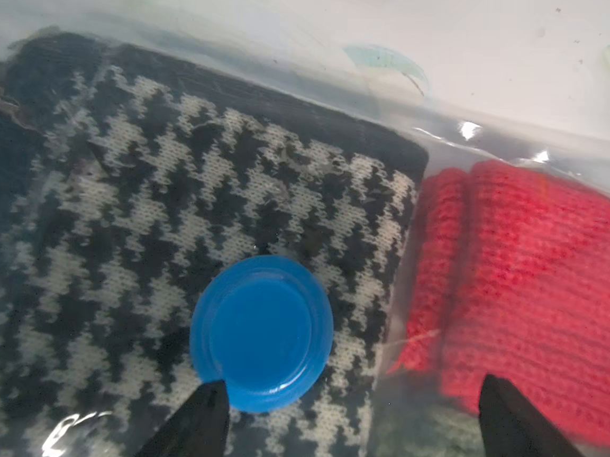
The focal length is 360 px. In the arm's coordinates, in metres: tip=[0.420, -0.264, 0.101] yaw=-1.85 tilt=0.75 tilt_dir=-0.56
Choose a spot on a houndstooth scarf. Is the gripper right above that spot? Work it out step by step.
Houndstooth scarf: pixel (137, 171)
Where the gripper would land: (333, 359)
Gap right in the image ≈ -0.074 m
Gap up in the image ≈ 0.063 m
Image right, in the arm's axes = (cos(yaw), sin(yaw)) = (cos(-1.85), sin(-1.85)) = (-0.276, -0.961)
Image up, in the arm's axes = (-sin(yaw), cos(yaw)) = (0.961, -0.276)
Move = gap right * image right + gap up * image up = -0.074 * (-0.276, -0.961) + 0.063 * (0.961, -0.276) = (0.081, 0.054) m
New position = tip + move = (0.420, -0.264) + (0.081, 0.054) = (0.501, -0.210) m
Length of the move = sqrt(0.081^2 + 0.054^2) = 0.097 m
Lined up (within 0.02 m)? 0.097 >= 0.02, so no
